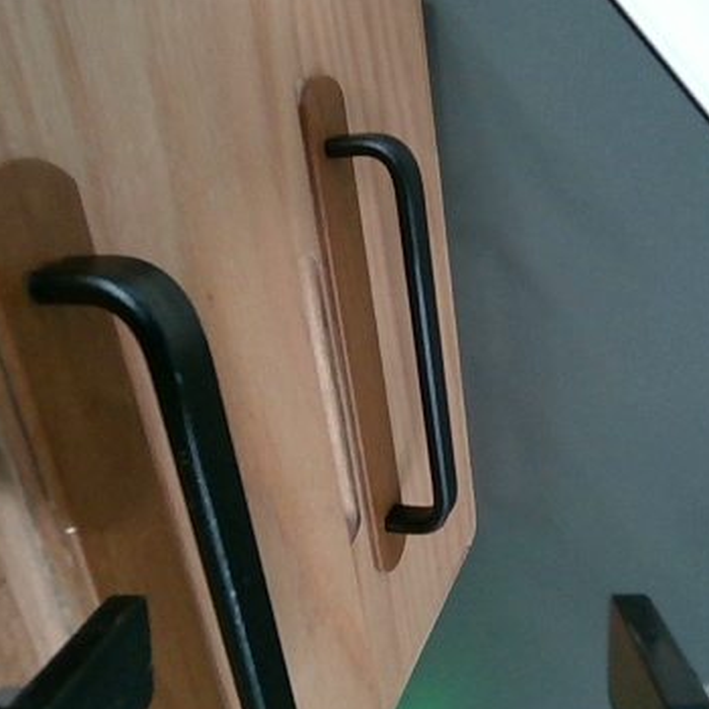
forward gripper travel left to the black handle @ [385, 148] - 13.6 cm
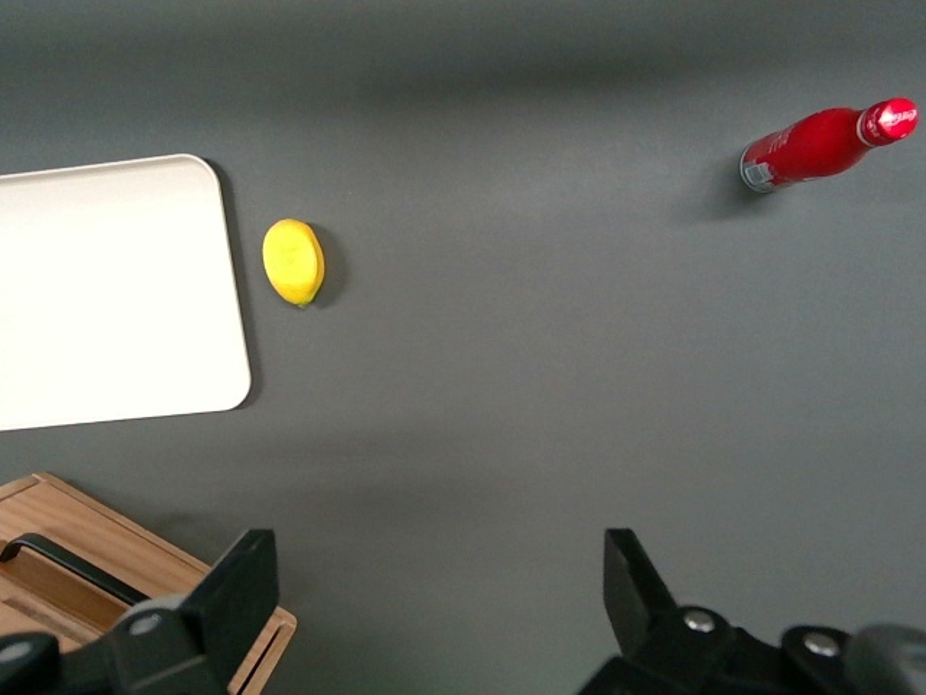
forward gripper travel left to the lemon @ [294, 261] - 40.2 cm
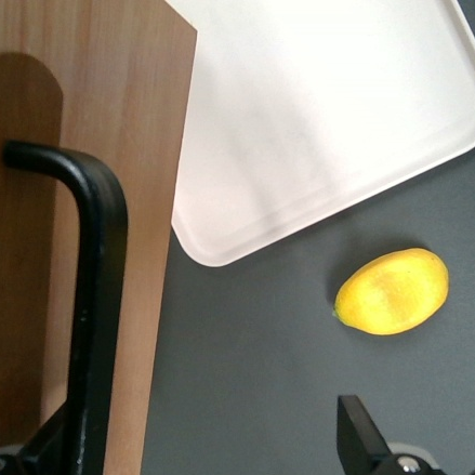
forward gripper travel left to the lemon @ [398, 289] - 14.2 cm
